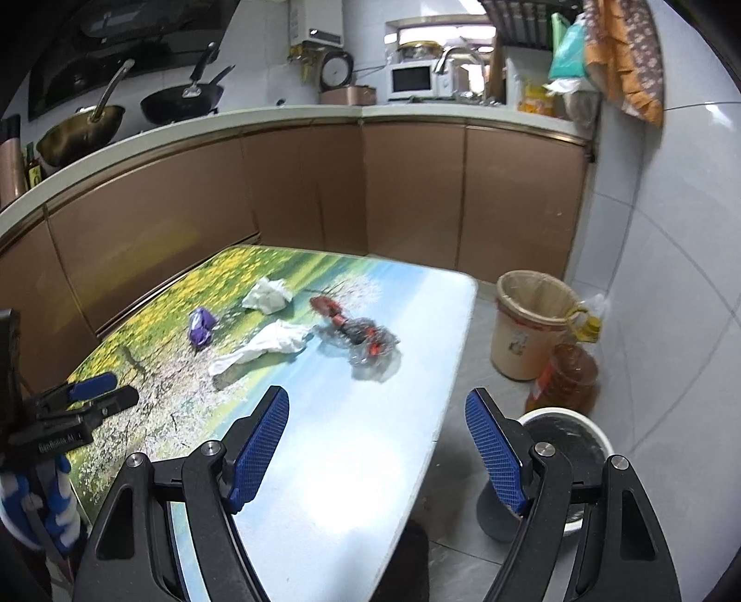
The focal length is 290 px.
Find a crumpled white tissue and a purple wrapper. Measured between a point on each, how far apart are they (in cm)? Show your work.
Crumpled white tissue: pixel (269, 297), depth ≈ 39.5 cm
Purple wrapper: pixel (200, 325), depth ≈ 35.3 cm
Difference in the image plane ≈ 10.4 cm
Depth difference = 39.5 - 35.3 = 4.2 cm
Total distance = sqrt(difference in the image plane^2 + depth difference^2) = sqrt(10.4^2 + 4.2^2) = 11.2 cm
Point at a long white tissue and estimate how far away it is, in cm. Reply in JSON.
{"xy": [269, 345], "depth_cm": 32.1}
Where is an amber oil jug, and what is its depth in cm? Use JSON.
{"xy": [568, 375], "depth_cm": 57.5}
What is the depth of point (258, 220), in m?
0.79
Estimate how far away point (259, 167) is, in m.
0.71
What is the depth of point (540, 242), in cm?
93.3
